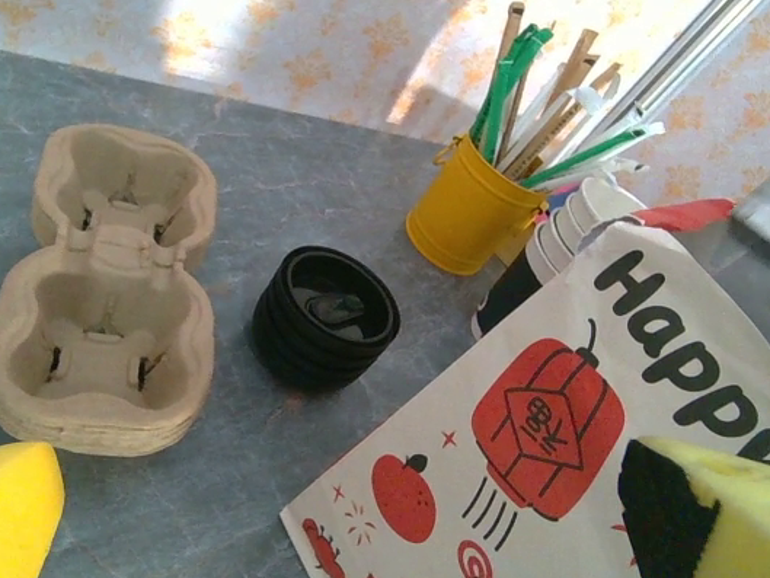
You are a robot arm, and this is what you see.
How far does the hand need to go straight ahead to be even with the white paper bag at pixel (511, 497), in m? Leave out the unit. 0.078
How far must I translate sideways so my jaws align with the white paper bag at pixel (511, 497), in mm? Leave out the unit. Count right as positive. +63
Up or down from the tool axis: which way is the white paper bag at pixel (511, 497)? down
